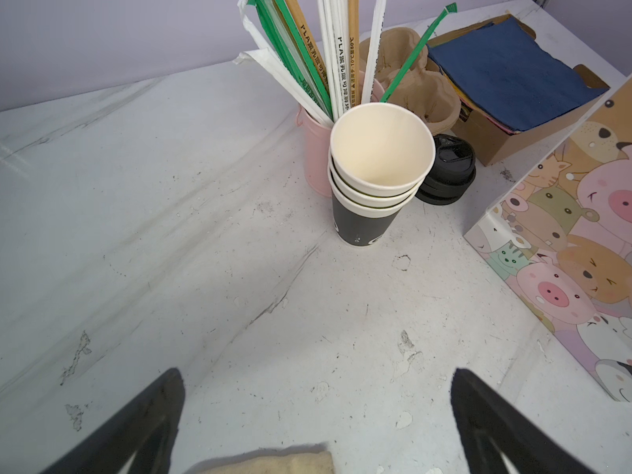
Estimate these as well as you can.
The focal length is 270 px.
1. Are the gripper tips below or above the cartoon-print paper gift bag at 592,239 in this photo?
below
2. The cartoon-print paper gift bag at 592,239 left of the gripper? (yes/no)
no
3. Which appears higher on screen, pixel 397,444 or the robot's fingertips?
the robot's fingertips
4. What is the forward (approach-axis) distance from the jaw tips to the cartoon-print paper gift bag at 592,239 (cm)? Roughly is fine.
about 13 centimetres
